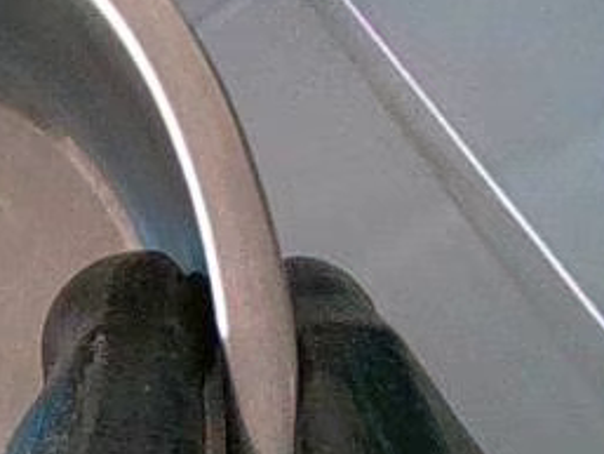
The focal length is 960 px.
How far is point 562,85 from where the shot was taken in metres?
0.134

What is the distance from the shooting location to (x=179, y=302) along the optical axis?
7.7 cm

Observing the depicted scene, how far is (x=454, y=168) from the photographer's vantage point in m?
0.132

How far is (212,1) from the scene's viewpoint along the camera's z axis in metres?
0.157

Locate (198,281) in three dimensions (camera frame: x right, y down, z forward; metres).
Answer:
(-0.009, 0.005, 0.082)

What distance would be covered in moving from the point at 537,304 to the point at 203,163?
0.174 feet

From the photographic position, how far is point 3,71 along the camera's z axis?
12.8 centimetres

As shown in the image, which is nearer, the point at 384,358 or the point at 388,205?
the point at 384,358

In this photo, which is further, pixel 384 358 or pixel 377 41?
pixel 377 41

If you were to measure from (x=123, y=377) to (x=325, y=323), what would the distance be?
0.017 metres

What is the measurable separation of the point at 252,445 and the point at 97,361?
0.013 meters

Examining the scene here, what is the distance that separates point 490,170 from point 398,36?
30 mm

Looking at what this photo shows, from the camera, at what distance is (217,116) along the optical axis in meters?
0.085

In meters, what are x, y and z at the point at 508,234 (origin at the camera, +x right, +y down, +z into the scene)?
(0.025, 0.001, 0.125)

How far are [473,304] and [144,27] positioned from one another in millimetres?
55

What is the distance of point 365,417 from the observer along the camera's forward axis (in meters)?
0.067

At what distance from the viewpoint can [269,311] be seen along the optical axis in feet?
0.247

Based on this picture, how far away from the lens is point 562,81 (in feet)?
0.442

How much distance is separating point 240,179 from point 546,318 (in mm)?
51

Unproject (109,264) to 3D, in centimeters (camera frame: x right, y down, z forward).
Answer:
(-1.7, 0.3, 8.1)
